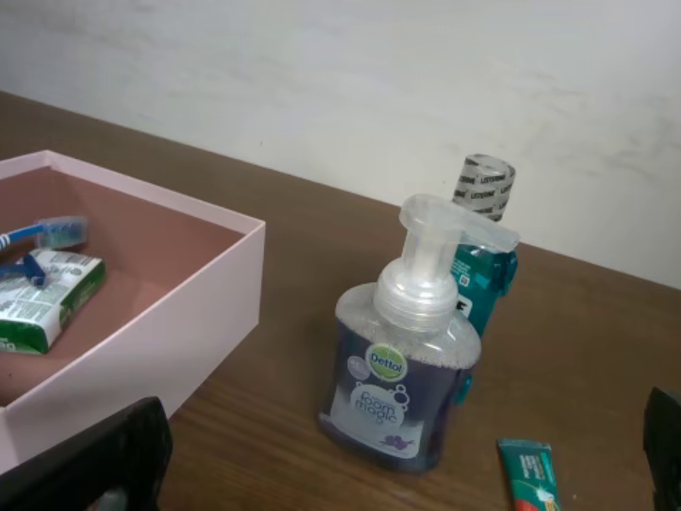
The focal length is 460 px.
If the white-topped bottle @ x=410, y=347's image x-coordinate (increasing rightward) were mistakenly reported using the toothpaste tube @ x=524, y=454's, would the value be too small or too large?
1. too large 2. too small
1
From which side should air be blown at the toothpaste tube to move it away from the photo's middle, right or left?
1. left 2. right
1
